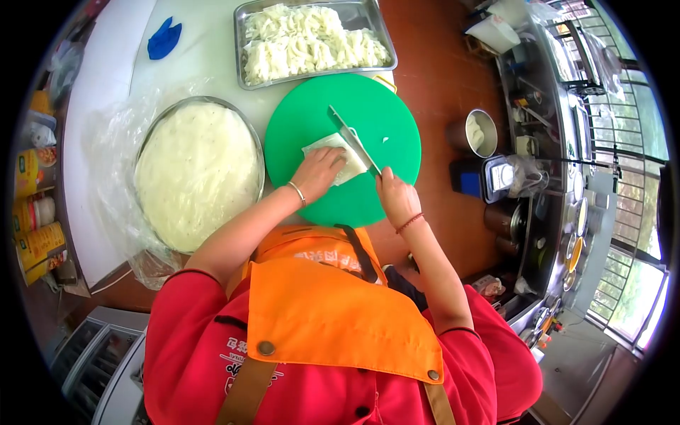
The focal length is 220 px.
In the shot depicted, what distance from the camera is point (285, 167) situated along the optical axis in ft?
1.677

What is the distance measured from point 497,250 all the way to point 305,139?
2.042 metres

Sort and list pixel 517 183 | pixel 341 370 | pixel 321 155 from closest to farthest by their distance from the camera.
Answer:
pixel 341 370, pixel 321 155, pixel 517 183

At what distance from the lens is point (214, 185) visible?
1.457ft

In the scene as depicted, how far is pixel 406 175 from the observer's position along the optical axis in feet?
1.870

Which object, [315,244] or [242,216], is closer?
[242,216]

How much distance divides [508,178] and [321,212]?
1412mm

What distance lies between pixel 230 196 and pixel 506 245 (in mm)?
2109

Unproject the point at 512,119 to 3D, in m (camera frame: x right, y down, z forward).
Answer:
(1.556, -0.872, 1.396)

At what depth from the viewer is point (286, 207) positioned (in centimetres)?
41.6

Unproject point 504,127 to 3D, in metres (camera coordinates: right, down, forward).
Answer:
(1.501, -0.812, 1.472)

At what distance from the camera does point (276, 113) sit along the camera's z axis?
47.7 cm

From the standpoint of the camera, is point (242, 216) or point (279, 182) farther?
point (279, 182)

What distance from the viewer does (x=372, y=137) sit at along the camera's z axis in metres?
0.536

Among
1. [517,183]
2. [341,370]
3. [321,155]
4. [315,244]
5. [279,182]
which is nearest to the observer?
[341,370]

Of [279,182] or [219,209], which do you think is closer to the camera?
[219,209]

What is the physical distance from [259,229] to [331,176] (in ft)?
0.615

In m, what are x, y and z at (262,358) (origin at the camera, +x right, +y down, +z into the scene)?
(-0.067, 0.119, 0.144)

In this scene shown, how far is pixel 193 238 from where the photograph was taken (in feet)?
1.455

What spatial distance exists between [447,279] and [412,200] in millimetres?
174

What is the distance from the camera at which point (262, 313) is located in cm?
17.6

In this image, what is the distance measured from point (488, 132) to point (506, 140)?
18.73 inches

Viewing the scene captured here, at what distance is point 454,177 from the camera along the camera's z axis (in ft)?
4.835
